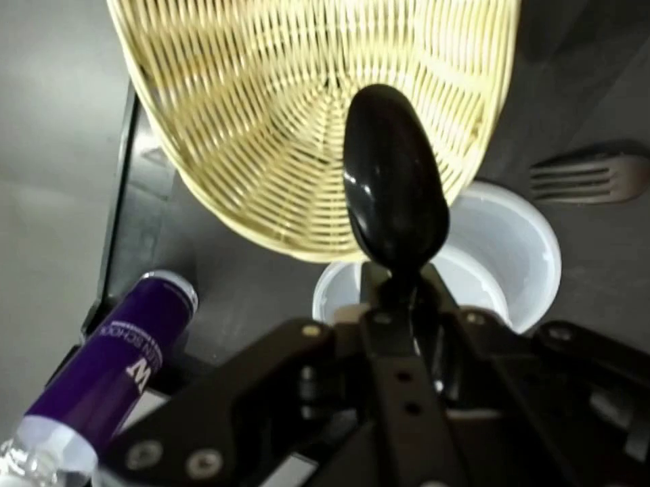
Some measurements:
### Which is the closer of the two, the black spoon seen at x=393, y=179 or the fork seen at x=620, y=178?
black spoon

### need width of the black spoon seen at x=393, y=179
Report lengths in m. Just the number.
0.029

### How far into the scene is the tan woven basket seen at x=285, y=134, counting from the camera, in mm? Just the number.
278

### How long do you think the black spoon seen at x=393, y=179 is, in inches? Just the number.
2.4

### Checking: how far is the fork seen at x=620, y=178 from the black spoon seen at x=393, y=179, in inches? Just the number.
6.6

